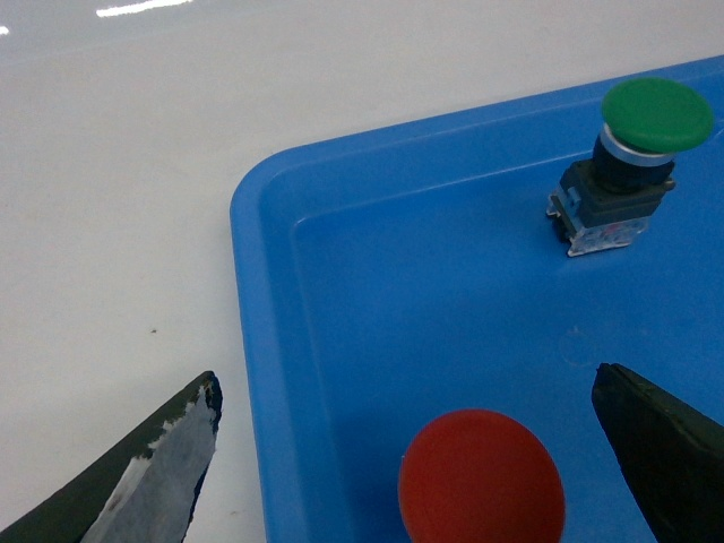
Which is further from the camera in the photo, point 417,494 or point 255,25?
point 255,25

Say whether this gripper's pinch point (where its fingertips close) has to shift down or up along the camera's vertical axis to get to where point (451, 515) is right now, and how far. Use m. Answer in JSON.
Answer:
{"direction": "down", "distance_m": 0.029}

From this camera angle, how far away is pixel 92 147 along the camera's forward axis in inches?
11.46

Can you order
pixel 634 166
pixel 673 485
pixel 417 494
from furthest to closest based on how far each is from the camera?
pixel 634 166
pixel 417 494
pixel 673 485

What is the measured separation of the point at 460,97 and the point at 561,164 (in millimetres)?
83

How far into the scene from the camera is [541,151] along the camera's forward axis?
253 mm

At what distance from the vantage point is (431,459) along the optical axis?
0.352 ft

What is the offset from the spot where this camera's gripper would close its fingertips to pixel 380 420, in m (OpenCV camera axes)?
(-0.006, 0.033, 0.087)

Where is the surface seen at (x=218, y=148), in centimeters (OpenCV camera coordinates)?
(-9.6, -8.4, 28.4)

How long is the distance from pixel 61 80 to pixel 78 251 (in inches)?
6.72

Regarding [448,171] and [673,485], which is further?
[448,171]

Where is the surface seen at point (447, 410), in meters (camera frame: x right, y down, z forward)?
(0.030, 0.051, 0.188)

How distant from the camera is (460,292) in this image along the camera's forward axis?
0.217m

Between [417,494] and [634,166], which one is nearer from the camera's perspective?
[417,494]

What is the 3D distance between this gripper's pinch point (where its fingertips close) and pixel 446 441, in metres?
0.020

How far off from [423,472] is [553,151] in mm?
209

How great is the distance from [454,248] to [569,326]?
0.213 ft

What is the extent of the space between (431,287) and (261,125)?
0.162 metres

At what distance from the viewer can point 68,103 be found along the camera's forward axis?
0.318 metres

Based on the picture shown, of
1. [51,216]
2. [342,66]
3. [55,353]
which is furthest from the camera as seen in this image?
[342,66]

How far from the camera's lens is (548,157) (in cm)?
25.6

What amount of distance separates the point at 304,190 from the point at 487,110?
10.5 cm

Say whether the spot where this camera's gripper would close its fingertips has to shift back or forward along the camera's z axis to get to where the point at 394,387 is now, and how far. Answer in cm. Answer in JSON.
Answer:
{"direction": "forward", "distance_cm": 9.4}

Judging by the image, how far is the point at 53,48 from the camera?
1.166 ft

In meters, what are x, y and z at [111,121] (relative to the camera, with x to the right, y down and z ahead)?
(-0.175, -0.109, 0.305)

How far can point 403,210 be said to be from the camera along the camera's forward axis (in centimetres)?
24.5

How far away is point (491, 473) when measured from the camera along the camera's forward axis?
10.5cm
